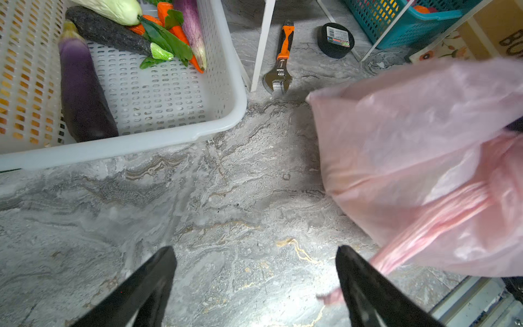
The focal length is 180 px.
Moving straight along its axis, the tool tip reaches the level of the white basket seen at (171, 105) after 0.24 m.
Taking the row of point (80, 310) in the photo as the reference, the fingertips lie above it.
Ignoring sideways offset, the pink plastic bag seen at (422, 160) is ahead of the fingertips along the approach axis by 0.08 m.
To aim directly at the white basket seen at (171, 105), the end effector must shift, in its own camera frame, up.
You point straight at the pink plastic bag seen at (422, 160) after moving 0.15 m right and 0.01 m up.
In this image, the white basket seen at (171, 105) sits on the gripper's left.
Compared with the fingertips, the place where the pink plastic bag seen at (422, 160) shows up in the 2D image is higher.
